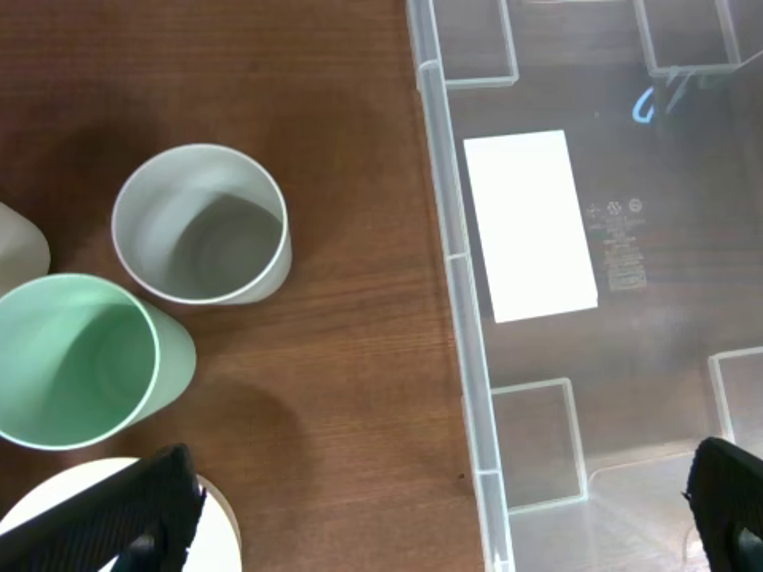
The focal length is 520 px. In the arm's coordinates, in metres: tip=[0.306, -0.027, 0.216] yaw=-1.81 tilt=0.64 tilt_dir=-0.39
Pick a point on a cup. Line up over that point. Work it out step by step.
Cup: pixel (199, 212)
Where the gripper would land: (404, 407)
Error right in the picture ≈ -0.123 m
Error up in the picture ≈ 0.111 m
Picture right, in the arm's axes = (cos(yaw), sin(yaw)) = (cos(-1.81), sin(-1.81)) = (-0.237, -0.972)
Picture up, in the arm's axes = (-sin(yaw), cos(yaw)) = (0.972, -0.237)
Move = error right · picture right + error up · picture up = -0.123 · (-0.237, -0.972) + 0.111 · (0.972, -0.237) = (0.137, 0.093) m
Target = tip + move = (0.306, -0.027) + (0.137, 0.093) = (0.443, 0.066) m
Length of the move = √(0.137² + 0.093²) = 0.166 m
Already lined up (within 0.02 m)? 0.166 ≥ 0.02, so no
